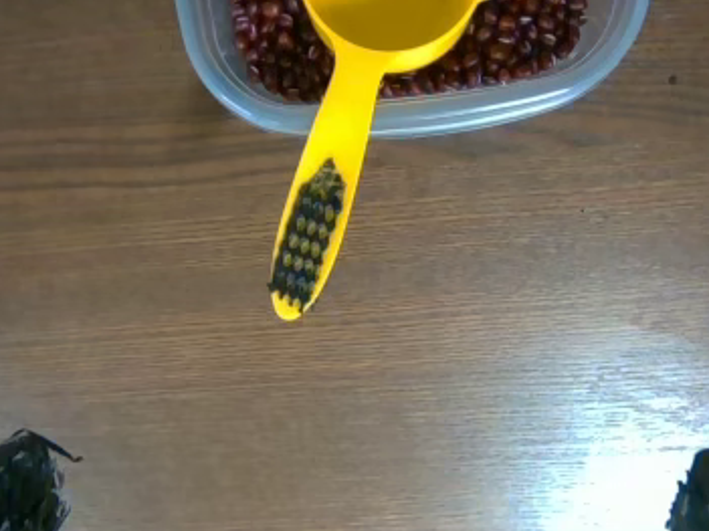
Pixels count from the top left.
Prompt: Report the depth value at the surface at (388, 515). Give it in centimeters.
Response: The camera is 33.3 centimeters from the surface at (388, 515).

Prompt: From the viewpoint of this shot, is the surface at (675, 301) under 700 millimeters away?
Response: Yep.

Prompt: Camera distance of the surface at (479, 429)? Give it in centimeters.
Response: Approximately 32.2 centimeters.

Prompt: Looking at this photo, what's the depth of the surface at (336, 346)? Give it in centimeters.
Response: 31.8 centimeters from the camera.

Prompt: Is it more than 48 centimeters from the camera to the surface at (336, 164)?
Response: Nope.

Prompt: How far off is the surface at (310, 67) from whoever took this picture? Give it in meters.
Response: About 0.247 meters from the camera.

